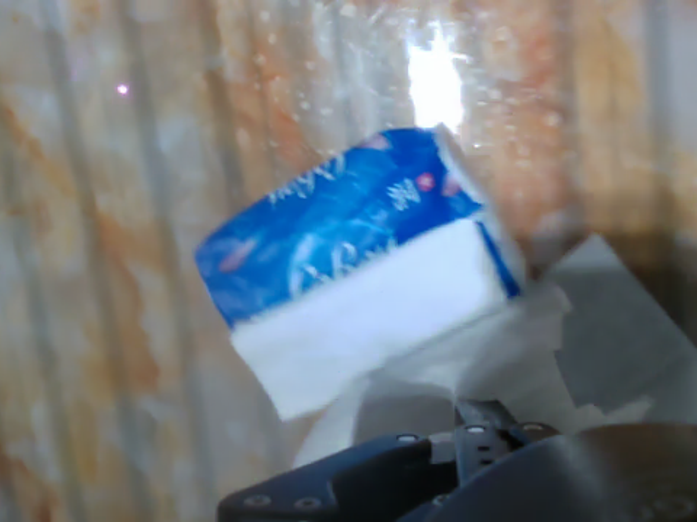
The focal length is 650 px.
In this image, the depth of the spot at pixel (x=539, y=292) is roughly 34cm.
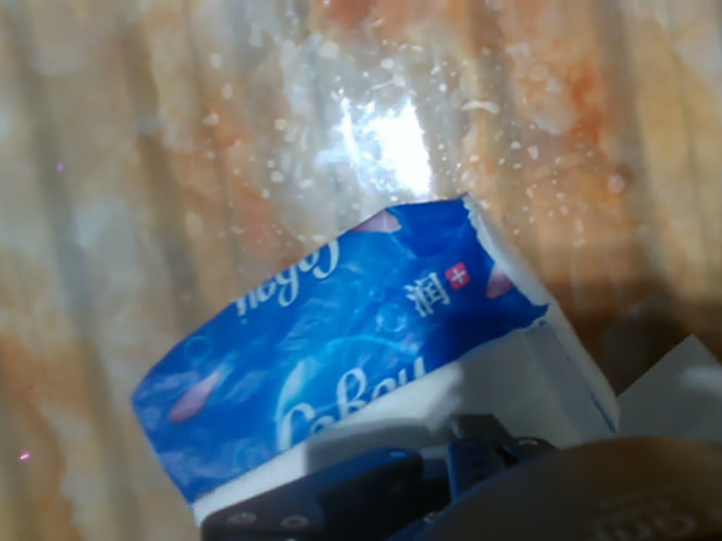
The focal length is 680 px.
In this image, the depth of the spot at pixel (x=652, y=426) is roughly 27cm.
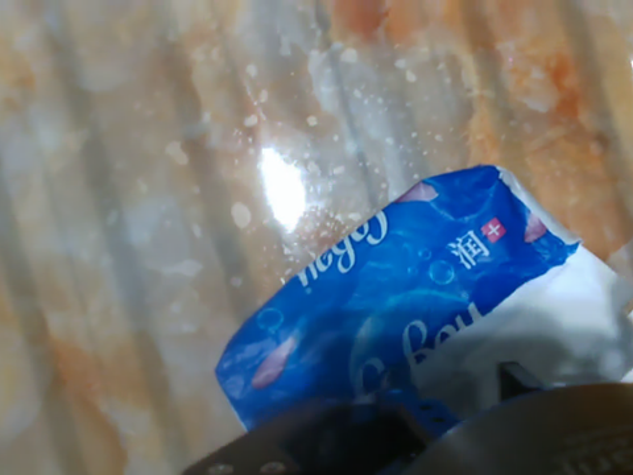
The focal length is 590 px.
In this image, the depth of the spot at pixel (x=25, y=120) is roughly 27cm.
